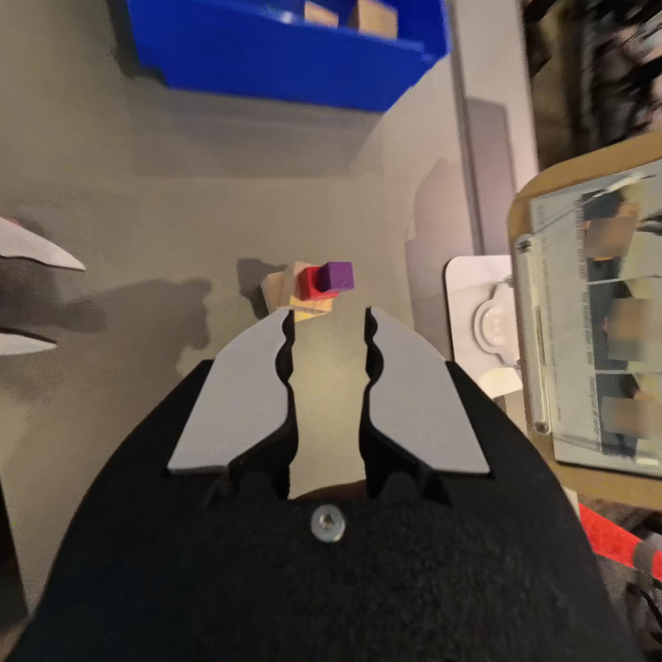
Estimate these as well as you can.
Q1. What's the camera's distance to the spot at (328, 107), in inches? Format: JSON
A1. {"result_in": 13.8}

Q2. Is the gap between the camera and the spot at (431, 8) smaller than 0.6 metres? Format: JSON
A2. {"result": true}

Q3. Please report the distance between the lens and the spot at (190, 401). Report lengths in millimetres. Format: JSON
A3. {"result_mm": 77}

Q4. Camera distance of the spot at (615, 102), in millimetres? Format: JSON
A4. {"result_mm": 1868}

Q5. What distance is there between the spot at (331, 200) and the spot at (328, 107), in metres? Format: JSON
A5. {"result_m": 0.116}

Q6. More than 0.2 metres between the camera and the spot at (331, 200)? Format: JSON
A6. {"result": true}

